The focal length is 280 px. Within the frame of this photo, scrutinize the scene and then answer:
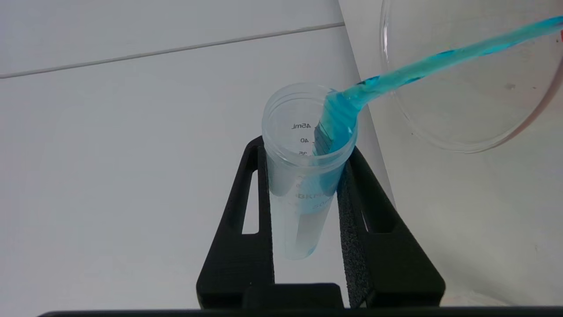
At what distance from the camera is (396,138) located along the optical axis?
1.163 feet

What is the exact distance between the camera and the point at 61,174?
13.42 inches

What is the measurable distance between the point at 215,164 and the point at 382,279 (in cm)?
31.3

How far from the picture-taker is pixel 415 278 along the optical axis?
6.4 centimetres

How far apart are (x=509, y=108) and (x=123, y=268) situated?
403mm

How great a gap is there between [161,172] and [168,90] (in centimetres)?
10.8

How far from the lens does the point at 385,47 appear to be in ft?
1.092

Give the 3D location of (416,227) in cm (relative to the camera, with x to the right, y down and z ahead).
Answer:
(17.1, 8.9, 35.1)

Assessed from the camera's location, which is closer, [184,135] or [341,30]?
[184,135]

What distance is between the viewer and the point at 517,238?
21.2 centimetres

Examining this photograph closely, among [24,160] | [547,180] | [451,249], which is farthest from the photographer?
[24,160]

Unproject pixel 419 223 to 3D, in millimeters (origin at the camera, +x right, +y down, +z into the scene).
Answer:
(171, 82, 342)

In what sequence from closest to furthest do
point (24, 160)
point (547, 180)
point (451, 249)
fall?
point (547, 180) < point (451, 249) < point (24, 160)

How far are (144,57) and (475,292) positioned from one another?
1.503 feet

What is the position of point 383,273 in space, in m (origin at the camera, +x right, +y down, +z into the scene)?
(0.024, 0.027, 0.065)

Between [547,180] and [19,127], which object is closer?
[547,180]

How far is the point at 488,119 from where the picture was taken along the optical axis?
217 millimetres

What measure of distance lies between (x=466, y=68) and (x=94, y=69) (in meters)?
0.415

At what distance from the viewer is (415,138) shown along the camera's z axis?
316mm

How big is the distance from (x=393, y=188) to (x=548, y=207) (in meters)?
0.195

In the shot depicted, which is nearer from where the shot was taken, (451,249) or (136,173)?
(451,249)

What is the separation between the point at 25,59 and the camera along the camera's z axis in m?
0.355

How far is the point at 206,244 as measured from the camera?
13.44 inches
